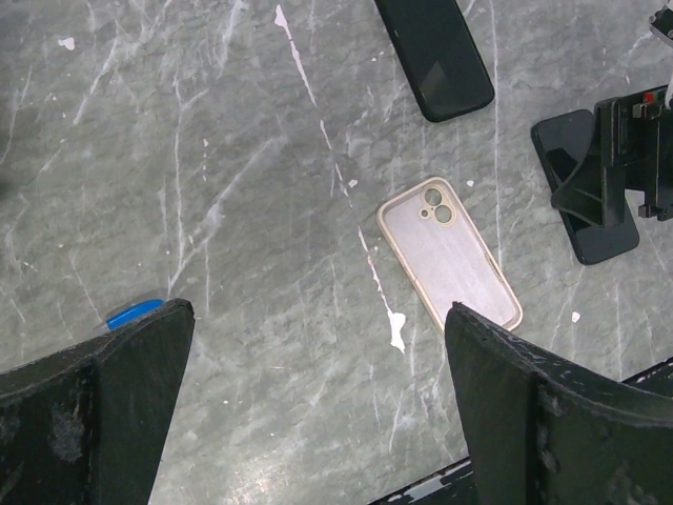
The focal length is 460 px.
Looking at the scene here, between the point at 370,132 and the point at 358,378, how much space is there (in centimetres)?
21.5

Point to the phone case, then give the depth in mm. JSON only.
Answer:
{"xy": [448, 264], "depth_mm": 406}

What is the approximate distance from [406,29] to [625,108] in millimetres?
201

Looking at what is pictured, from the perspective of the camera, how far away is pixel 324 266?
0.383 meters

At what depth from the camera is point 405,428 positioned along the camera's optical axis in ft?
1.237

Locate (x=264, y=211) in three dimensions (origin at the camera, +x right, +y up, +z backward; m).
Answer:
(-0.060, 0.034, -0.380)

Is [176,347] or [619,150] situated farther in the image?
[619,150]

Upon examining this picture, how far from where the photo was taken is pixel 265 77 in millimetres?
397

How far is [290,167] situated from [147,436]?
301mm

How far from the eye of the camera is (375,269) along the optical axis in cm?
39.2

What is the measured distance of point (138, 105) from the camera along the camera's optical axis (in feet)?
1.218

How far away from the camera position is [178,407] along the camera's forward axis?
1.130ft

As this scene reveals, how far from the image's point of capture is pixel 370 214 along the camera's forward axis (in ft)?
1.306

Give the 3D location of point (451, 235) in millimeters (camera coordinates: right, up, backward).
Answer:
(104, 16, -411)

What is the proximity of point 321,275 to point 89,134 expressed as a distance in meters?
0.217

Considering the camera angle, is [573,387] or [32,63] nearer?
[573,387]

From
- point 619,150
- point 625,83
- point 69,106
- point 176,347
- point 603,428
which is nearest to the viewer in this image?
point 603,428

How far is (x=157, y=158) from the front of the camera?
1.208 feet
